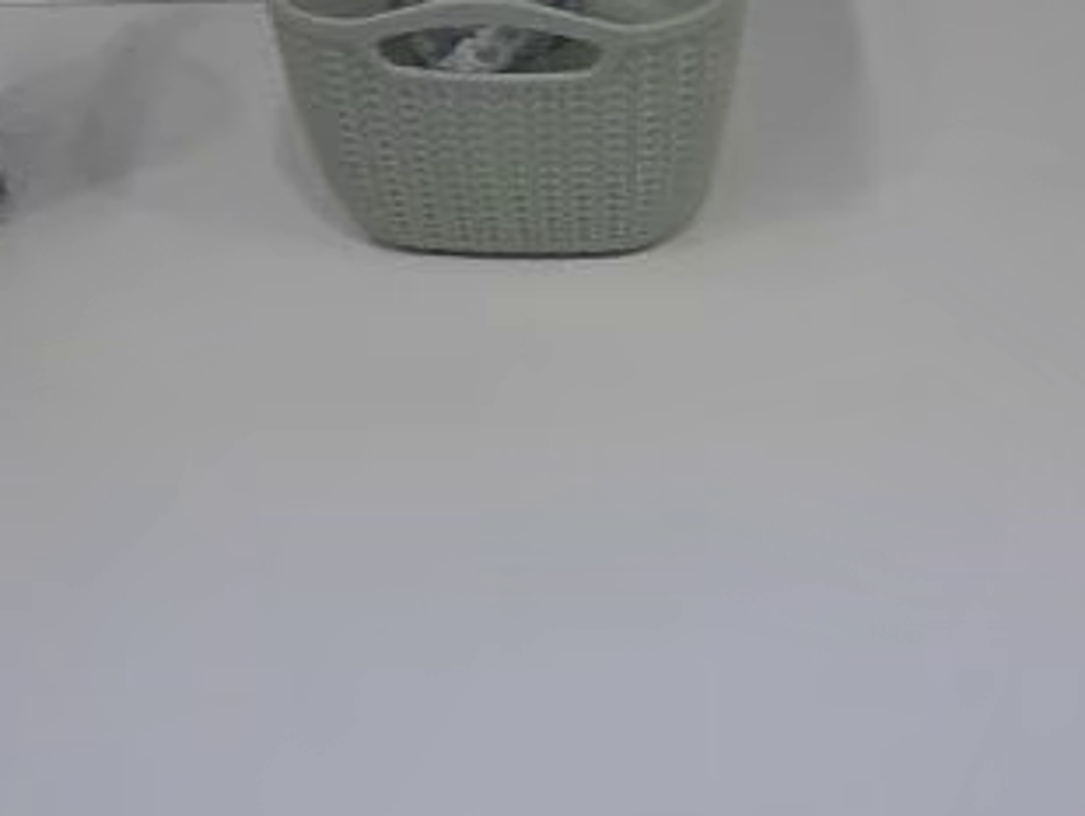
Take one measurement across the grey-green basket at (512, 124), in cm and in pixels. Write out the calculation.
Real span: about 14.5 cm
Edge pixels: (271, 15), (743, 15)
Apparent span = 743 - 271 = 472 px
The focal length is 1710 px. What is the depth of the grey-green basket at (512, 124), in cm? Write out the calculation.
Depth = focal length * real span / apparent span = 1710 * 14.5 / 472 = 52.5 cm
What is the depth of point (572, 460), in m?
0.512
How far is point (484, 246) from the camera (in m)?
0.578
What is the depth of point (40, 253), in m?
0.586
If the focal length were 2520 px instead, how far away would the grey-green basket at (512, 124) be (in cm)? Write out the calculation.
Depth = focal length * real span / apparent span = 2520 * 14.5 / 472 = 77.4 cm
